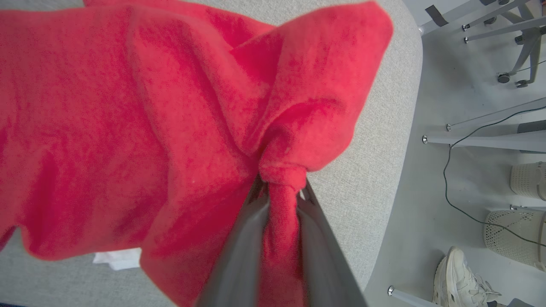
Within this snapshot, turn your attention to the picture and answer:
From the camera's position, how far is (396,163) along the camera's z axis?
274 millimetres

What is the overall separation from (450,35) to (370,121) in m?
1.464

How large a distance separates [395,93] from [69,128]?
0.323 metres

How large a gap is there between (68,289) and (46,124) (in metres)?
0.124

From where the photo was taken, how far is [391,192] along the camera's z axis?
0.268m

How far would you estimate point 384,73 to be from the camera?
259 mm

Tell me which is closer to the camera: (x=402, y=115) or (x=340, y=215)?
(x=340, y=215)

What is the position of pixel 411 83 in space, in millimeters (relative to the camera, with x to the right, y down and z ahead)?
(196, -98, 291)

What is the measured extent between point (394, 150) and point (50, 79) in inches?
12.76

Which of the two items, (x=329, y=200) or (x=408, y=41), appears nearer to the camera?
(x=329, y=200)

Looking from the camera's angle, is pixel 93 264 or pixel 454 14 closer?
pixel 93 264

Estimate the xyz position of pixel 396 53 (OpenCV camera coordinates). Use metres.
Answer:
(0.164, -0.132, 0.271)

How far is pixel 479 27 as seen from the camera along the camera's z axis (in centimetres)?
136.3

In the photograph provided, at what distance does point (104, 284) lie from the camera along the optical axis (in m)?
0.152

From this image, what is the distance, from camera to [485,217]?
1146mm

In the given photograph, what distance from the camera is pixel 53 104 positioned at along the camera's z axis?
10.5cm

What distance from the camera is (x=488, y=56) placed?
4.338 feet

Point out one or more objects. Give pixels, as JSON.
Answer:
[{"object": "garment", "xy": [128, 127]}]
